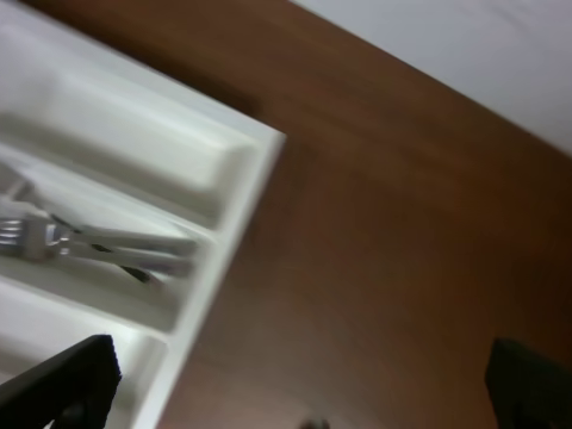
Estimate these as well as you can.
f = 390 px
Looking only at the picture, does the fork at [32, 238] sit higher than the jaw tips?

yes

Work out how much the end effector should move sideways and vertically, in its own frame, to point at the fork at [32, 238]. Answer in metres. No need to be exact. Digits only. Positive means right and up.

-0.26, -0.10

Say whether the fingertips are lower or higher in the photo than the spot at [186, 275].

lower

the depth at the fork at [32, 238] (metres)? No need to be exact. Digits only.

0.37

